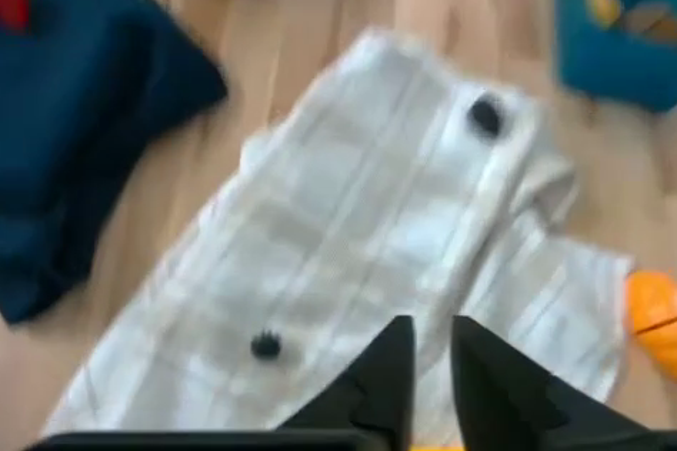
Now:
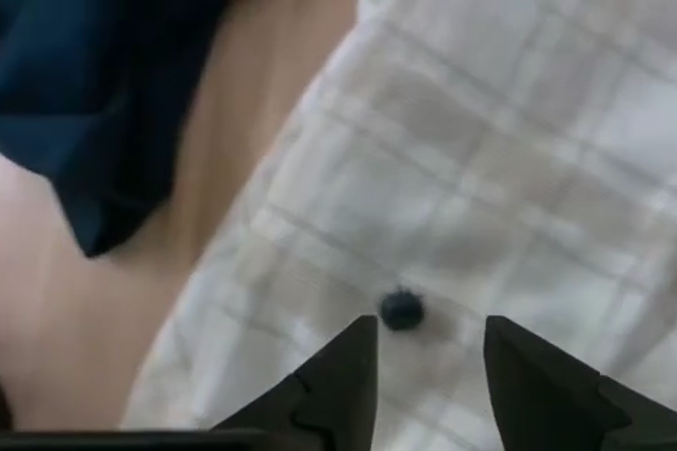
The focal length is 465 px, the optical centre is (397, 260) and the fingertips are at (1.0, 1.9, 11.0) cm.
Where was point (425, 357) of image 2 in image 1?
[282, 379]
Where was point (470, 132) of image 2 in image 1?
[312, 235]
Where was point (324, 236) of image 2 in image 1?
[215, 298]
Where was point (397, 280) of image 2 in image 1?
[264, 327]
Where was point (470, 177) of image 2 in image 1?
[312, 263]
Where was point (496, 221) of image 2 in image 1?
[328, 290]
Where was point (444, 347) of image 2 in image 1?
[295, 372]
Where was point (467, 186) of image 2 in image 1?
[310, 268]
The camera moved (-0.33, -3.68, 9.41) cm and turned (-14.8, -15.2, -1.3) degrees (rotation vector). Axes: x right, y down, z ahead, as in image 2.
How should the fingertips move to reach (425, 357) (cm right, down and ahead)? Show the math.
In image 1: (282, 379)
Lens distortion: small
With the camera's turn undone = (282, 379) rotated by (14.8, 15.2, 1.3) degrees = (409, 253)
Shift in y = 253 - 357 = -104 px
Pixels from centre = 253 - 260 = -7 px
Depth = (focal length * move down - pixels from centre * move ahead) / shift = (465 * (-3.68) - (-7) * 9.41) / (-104) = (-1711.2 - (-65.87)) / (-104) = -1645.33 / (-104) = 15.8 cm
Right of the camera = (x - centre x) * depth / focal length = (425 - 397) * 15.8 / 465 = 1.0 cm
Down from the camera = (y - centre y) * depth / focal length = (357 - 260) * 15.8 / 465 = 3.3 cm
Offset = (right, down, depth) - fingertips = (1.0, 3.3, 15.8) - (1.0, 1.9, 11.0) = (0.0, 1.4, 4.8) cm
Would the fingertips close on that exact spot? no
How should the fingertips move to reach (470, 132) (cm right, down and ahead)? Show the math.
In image 1: (312, 235)
Lens distortion: small
With the camera's turn undone = (312, 235) rotated by (14.8, 15.2, 1.3) degrees = (438, 110)
Shift in x = 438 - 470 = -32 px
Pixels from centre = 438 - 397 = 41 px
Depth = (focal length * move right - pixels from centre * move ahead) / shift = (465 * (-0.33) - 41 * 9.41) / (-32) = (-153.45 - 385.81) / (-32) = -539.26 / (-32) = 16.9 cm
Right of the camera = (x - centre x) * depth / focal length = (470 - 397) * 16.9 / 465 = 2.7 cm
Down from the camera = (y - centre y) * depth / focal length = (132 - 260) * 16.9 / 465 = -4.7 cm
Offset = (right, down, depth) - fingertips = (2.7, -4.7, 16.9) - (1.0, 1.9, 11.0) = (1.7, -6.6, 5.9) cm
Would the fingertips close on that exact spot? no
